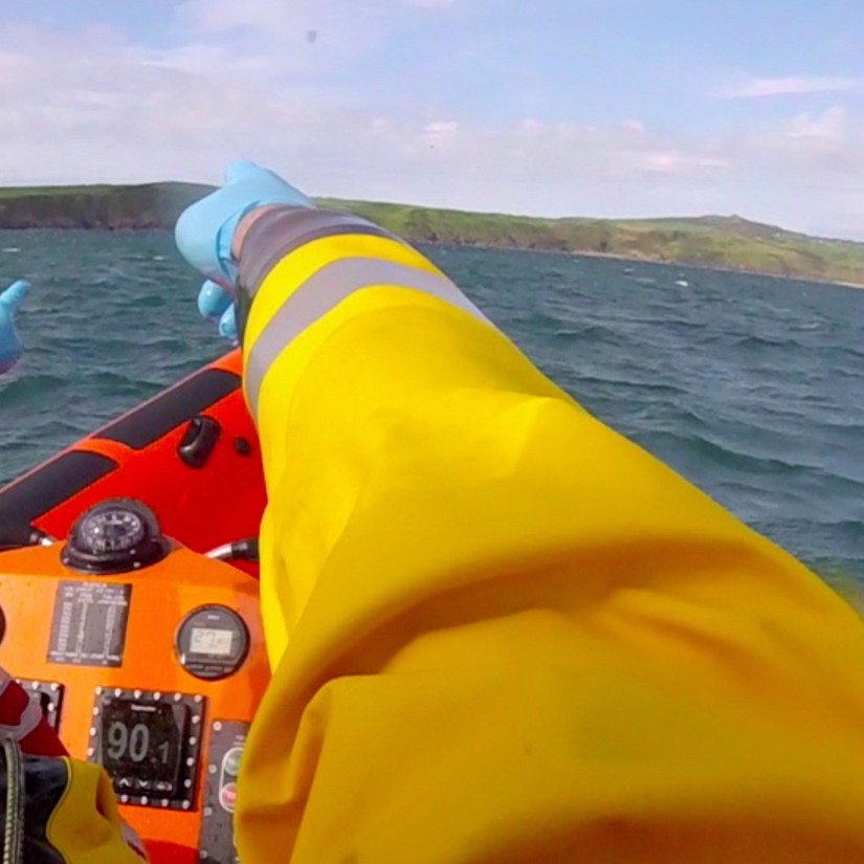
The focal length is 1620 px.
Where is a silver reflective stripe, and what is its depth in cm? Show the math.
Location: (329, 297)
Edge pixels: (251, 346), (427, 270)
Size in pixels = sqrt((427 - 251)^2 + (346 - 270)^2) = 192 px
True size ≈ 15.8 cm
Depth = focal length * true size / size in pixels = 1620 * 15.8 / 192 = 133.3 cm
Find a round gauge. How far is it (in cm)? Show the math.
Location: (115, 537)
Edge pixels: (63, 550), (159, 529)
Size in pixels = sqrt((159 - 63)^2 + (550 - 529)^2) = 98 px
True size ≈ 12.0 cm
Depth = focal length * true size / size in pixels = 1620 * 12.0 / 98 = 198.4 cm
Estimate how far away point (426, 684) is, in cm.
98.6
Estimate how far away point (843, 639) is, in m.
1.006
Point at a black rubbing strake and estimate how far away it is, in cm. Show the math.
Location: (171, 408)
Edge pixels: (94, 437), (239, 376)
Size in pixels = sqrt((239 - 94)^2 + (437 - 376)^2) = 157 px
True size ≈ 29.6 cm
Depth = focal length * true size / size in pixels = 1620 * 29.6 / 157 = 305.4 cm
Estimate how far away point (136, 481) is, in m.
2.663
